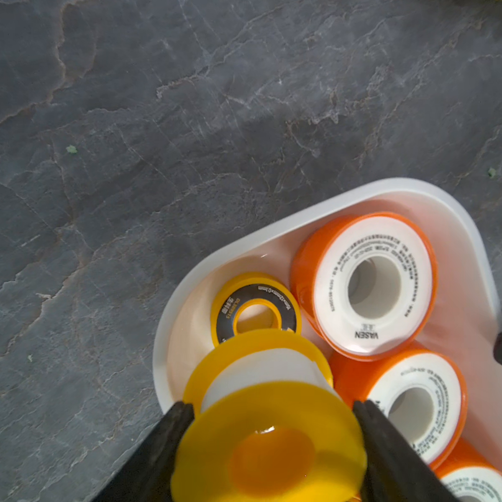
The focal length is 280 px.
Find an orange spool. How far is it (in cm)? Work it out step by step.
Position in the image: (364, 279)
Edge pixels: (316, 332), (419, 228)
Apparent size = sqrt((419 - 316)**2 + (332 - 228)**2) = 146 px
Physical size ~ 7.2 cm
Distance = focal length * physical size / apparent size = 280 * 7.2 / 146 = 13.8 cm
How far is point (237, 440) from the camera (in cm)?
7.5
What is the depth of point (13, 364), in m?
0.162
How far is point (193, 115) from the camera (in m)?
0.170
